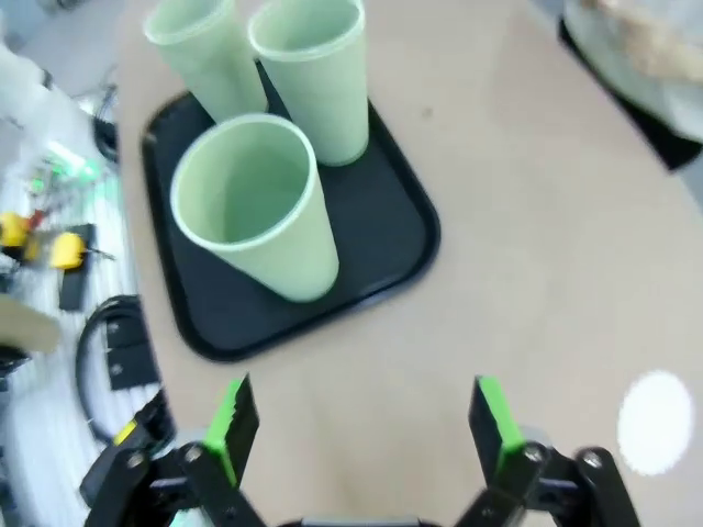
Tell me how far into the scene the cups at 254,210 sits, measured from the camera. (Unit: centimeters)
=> 30.9 cm
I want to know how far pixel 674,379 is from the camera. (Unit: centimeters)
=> 29.4 cm
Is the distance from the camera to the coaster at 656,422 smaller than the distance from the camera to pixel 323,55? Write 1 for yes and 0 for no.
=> 0
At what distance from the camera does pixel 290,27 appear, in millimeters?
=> 282 mm
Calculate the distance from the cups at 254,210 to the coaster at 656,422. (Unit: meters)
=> 0.419 m
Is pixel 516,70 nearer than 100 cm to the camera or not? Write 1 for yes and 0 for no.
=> 1
